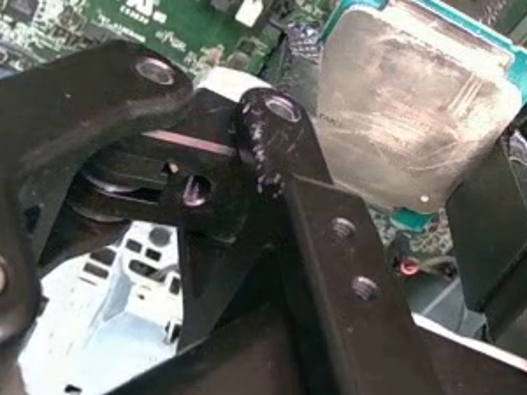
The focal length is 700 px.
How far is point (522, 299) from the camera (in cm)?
11.8
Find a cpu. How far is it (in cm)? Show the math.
Pixel: (417, 100)
Opposite edges: (322, 52), (488, 148)
Apparent size = √((488 - 322)² + (148 - 52)²) = 192 px
Real size ≈ 4.1 cm
Distance from the camera = focal length × real size / apparent size = 700 × 4.1 / 192 = 14.9 cm
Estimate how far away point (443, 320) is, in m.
0.33
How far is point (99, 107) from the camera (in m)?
0.09
